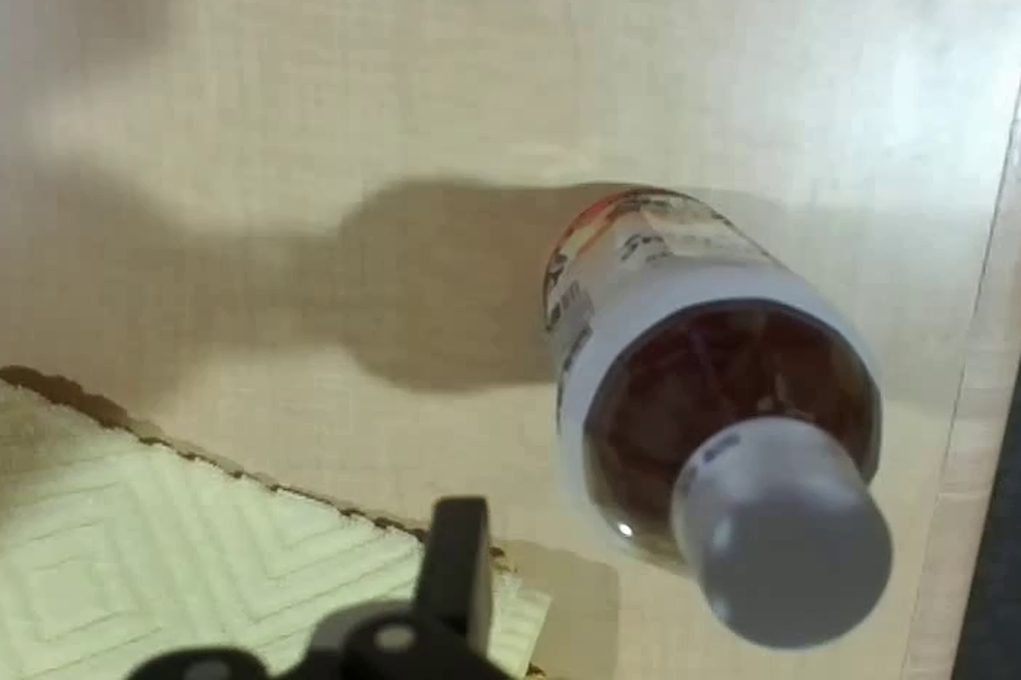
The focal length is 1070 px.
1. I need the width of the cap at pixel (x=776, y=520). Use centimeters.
Approx. 3.0 cm
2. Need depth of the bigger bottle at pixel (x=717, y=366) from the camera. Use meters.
Approx. 0.195 m
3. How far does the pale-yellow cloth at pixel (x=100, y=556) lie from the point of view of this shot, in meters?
Approx. 0.339 m
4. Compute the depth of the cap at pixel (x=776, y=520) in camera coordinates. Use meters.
Approx. 0.163 m
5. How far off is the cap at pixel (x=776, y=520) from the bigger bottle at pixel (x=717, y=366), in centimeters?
Approx. 4.1 cm
